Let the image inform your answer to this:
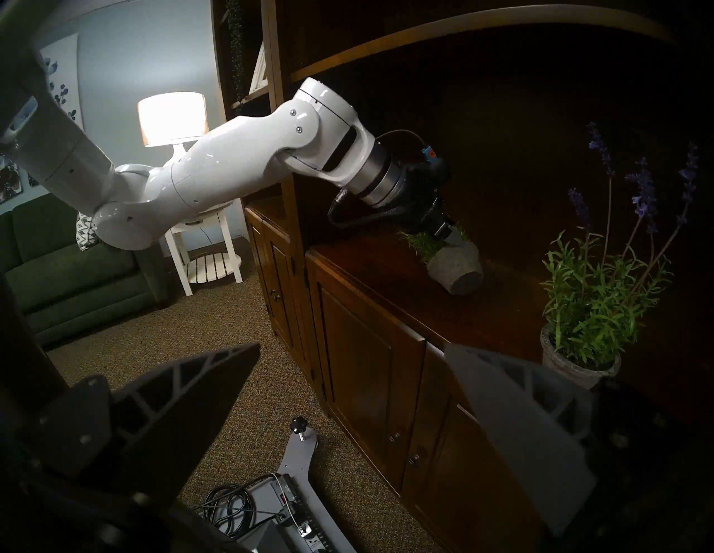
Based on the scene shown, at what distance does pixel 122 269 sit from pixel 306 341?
57.42 inches

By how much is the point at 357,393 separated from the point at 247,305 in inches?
51.53

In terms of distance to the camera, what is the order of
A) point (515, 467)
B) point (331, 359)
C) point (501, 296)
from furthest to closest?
point (331, 359) > point (501, 296) > point (515, 467)

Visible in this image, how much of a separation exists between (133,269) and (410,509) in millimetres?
1991

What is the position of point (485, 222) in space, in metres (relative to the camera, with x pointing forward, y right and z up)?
(0.581, 0.293, 0.116)

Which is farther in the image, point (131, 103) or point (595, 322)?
point (131, 103)

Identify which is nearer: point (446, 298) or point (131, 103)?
point (446, 298)

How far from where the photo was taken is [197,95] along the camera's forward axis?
1499 millimetres

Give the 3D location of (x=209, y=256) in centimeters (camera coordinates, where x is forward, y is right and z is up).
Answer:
(235.8, -127.8, 16.0)

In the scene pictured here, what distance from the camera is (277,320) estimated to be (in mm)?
1300

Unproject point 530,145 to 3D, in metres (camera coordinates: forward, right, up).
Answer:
(0.445, 0.322, 0.235)

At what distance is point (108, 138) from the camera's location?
1869 mm

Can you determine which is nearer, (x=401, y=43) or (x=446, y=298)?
(x=401, y=43)

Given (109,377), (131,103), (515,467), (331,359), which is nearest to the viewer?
(515,467)

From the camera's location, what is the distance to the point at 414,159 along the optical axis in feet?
2.236

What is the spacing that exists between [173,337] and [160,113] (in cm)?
135.7

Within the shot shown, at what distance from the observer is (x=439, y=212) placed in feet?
1.264

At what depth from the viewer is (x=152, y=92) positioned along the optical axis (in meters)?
1.913

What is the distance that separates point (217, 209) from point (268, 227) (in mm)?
1123

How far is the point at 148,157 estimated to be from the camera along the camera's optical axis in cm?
212.8

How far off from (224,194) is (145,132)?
5.722 ft

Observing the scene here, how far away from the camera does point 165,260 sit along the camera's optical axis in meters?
2.368

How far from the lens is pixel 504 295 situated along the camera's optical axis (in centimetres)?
48.3
